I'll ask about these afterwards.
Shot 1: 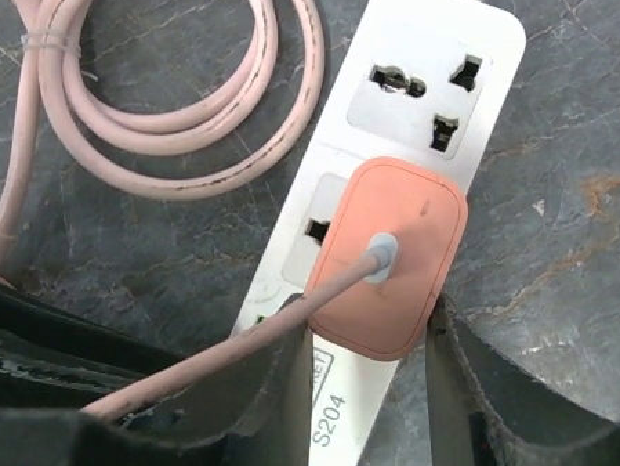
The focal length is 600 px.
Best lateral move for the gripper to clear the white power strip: left.
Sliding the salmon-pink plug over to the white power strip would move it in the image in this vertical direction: up.
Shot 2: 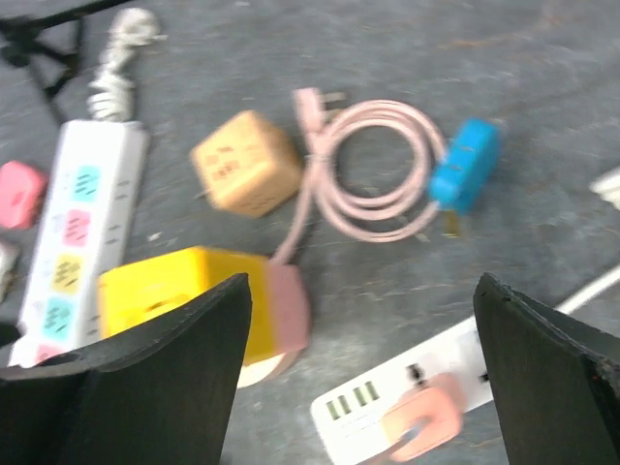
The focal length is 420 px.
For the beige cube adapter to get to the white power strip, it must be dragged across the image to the left.
